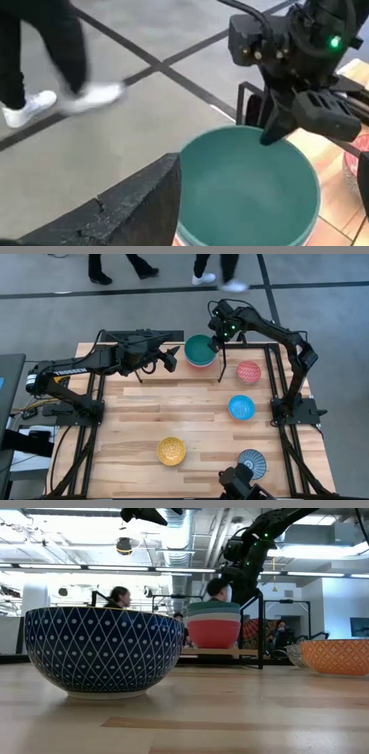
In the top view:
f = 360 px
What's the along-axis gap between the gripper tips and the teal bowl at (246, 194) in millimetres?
246 millimeters forward.

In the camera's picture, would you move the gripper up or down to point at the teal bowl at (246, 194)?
Down, in the camera frame.

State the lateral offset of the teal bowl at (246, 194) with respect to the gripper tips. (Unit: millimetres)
Best guess: 2 millimeters to the left.

